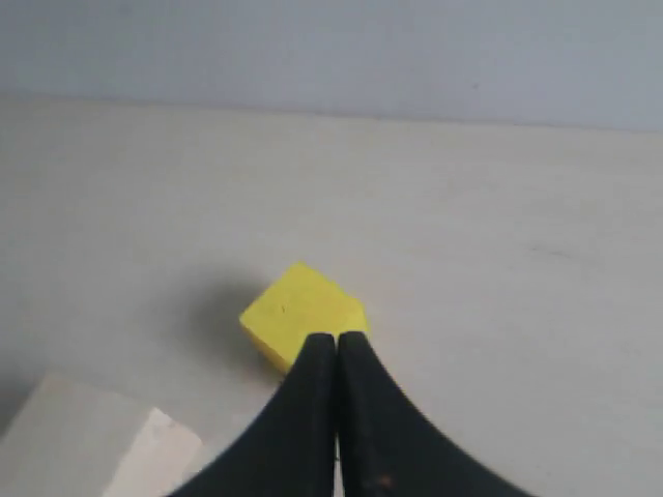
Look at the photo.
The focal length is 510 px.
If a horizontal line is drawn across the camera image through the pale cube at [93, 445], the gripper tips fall above it.
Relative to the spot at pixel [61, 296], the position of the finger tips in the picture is lower.
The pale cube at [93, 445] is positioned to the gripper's left.
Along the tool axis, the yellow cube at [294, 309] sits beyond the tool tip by 20 centimetres.
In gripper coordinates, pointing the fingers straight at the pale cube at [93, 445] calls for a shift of 13 centimetres to the left and 13 centimetres down.
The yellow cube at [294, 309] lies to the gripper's left.
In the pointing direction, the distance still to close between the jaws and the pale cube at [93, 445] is 12 centimetres.
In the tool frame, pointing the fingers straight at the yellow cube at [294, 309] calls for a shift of 2 centimetres to the left and 9 centimetres down.
